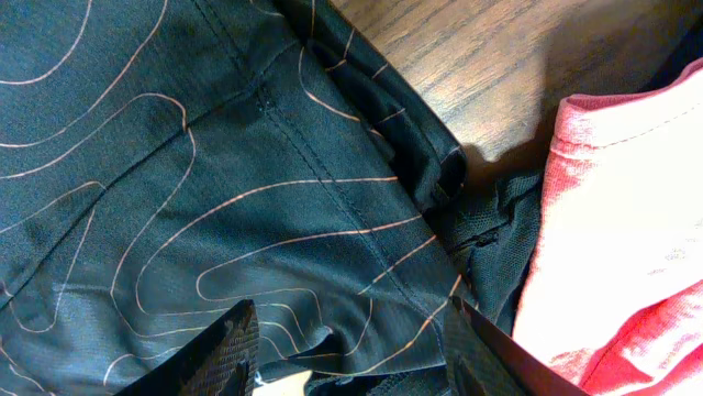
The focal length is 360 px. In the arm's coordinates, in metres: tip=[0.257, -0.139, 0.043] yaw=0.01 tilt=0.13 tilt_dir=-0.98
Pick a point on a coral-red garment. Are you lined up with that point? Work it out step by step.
Coral-red garment: pixel (609, 322)
Going straight down, the gripper lands at: (340, 234)
Gap right in the picture ≈ 0.128 m
Gap up in the picture ≈ -0.060 m
Picture right, in the arm's axes = (cos(yaw), sin(yaw)) = (cos(0.01), sin(0.01)) = (1.000, 0.010)
Picture up, in the arm's axes = (-sin(yaw), cos(yaw)) = (-0.010, 1.000)
Move = gap right * picture right + gap up * picture up = 0.128 * (1.000, 0.010) + (-0.060) * (-0.010, 1.000) = (0.129, -0.059) m
Target = tip + move = (0.257, -0.139) + (0.129, -0.059) = (0.386, -0.198) m
Length of the move = sqrt(0.129^2 + (-0.059)^2) = 0.142 m
Lined up (within 0.02 m)? 0.142 >= 0.02, so no
